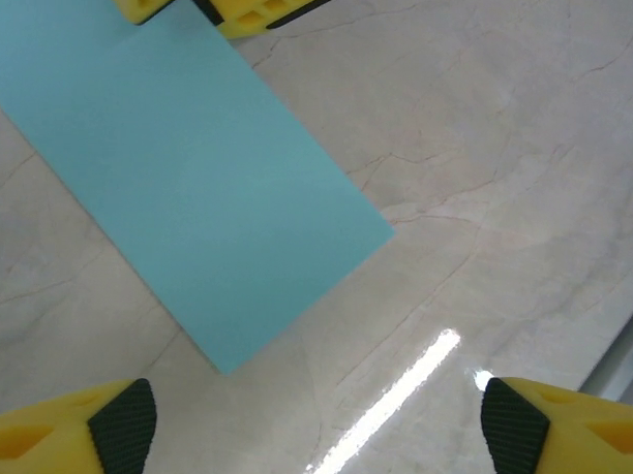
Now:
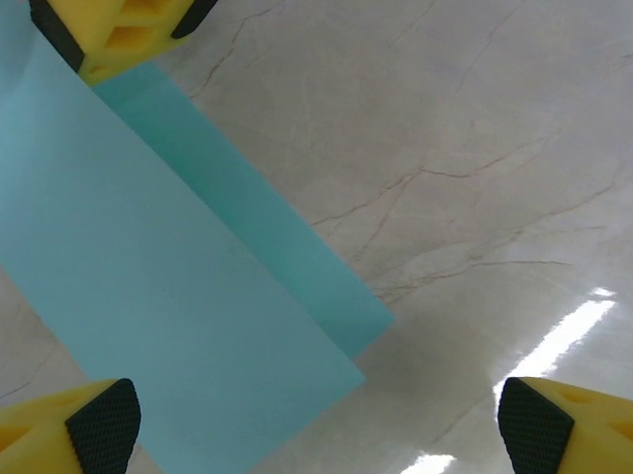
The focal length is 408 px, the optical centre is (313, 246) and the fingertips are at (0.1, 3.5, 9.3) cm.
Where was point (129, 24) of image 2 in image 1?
[259, 11]
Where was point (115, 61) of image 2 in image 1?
[231, 29]
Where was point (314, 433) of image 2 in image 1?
[317, 319]
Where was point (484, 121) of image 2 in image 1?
[426, 132]
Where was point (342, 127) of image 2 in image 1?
[343, 120]
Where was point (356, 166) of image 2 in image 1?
[351, 146]
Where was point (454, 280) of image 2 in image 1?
[409, 224]
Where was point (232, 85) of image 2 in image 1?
[269, 77]
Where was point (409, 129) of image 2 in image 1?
[383, 129]
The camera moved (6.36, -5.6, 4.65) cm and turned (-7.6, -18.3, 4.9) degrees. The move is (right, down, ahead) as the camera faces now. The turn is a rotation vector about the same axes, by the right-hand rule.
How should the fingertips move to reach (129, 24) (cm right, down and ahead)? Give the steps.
In image 1: (259, 11)
Lens distortion: small
With the camera's turn undone = (259, 11) rotated by (7.6, 18.3, -4.9) degrees = (367, -68)
Shift in x = 367 − 129 = 238 px
Pixels from centre = 367 − 313 = 54 px
Depth = (focal length × move right − pixels from centre × move ahead) ÷ shift = (408 × 6.36 − 54 × 4.65) ÷ 238 = (2594.88 − 251.1) ÷ 238 = 2343.78 ÷ 238 = 9.8 cm
Right of the camera = (x − centre x) × depth ÷ focal length = (129 − 313) × 9.8 ÷ 408 = -4.4 cm
Down from the camera = (y − centre y) × depth ÷ focal length = (24 − 246) × 9.8 ÷ 408 = -5.3 cm
From the fingertips = (right, down, depth) − fingertips = (-4.4, -5.3, 9.8) − (0.1, 3.5, 9.3) = (-4.5, -8.8, 0.5) cm
Would closing now pinch that exact spot? no
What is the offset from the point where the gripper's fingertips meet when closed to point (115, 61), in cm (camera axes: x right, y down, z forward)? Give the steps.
In image 1: (231, 29)
Lens distortion: small
With the camera's turn undone = (231, 29) rotated by (7.6, 18.3, -4.9) degrees = (340, -38)
Shift in x = 340 − 115 = 225 px
Pixels from centre = 340 − 313 = 27 px
Depth = (focal length × move right − pixels from centre × move ahead) ÷ shift = (408 × 6.36 − 27 × 4.65) ÷ 225 = (2594.88 − 125.55) ÷ 225 = 2469.33 ÷ 225 = 11.0 cm
Right of the camera = (x − centre x) × depth ÷ focal length = (115 − 313) × 11.0 ÷ 408 = -5.3 cm
Down from the camera = (y − centre y) × depth ÷ focal length = (61 − 246) × 11.0 ÷ 408 = -5.0 cm
From the fingertips = (right, down, depth) − fingertips = (-5.3, -5.0, 11.0) − (0.1, 3.5, 9.3) = (-5.4, -8.5, 1.7) cm
Would closing now pinch that exact spot? no
